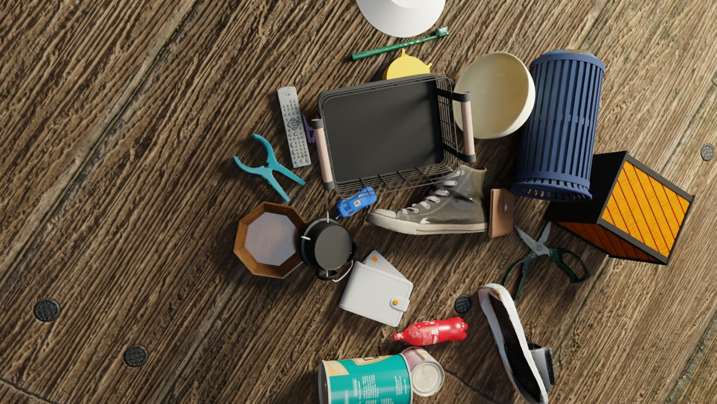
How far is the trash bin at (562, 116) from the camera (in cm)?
92.2
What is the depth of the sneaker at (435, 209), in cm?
90.5
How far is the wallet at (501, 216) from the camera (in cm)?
94.3
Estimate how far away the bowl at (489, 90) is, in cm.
90.9
